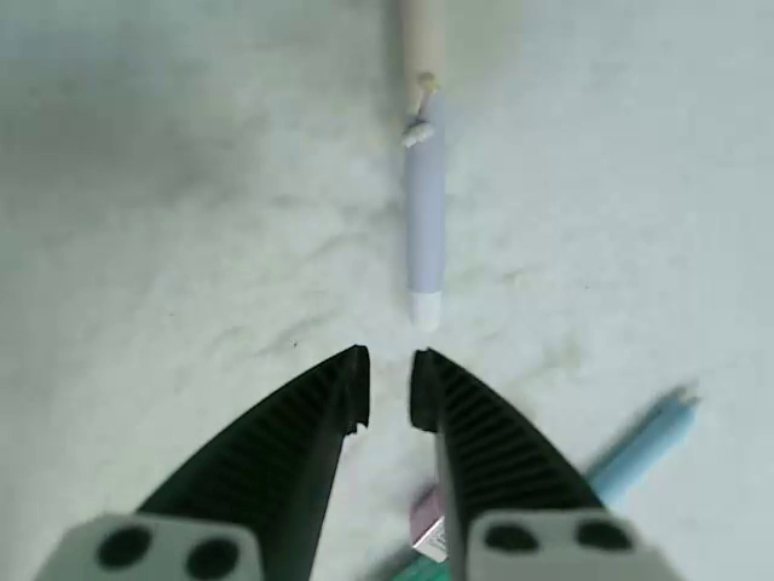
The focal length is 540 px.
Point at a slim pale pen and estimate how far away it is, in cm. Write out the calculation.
Location: (423, 217)
Edge pixels: (404, 165), (446, 164)
Size in pixels = √((446 − 404)² + (165 − 164)²) = 42 px
Actual size ≈ 1.4 cm
Distance = focal length × actual size ÷ size in pixels = 540 × 1.4 ÷ 42 = 18.0 cm
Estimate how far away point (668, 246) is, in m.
0.198
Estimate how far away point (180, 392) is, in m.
0.208
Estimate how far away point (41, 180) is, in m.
0.178
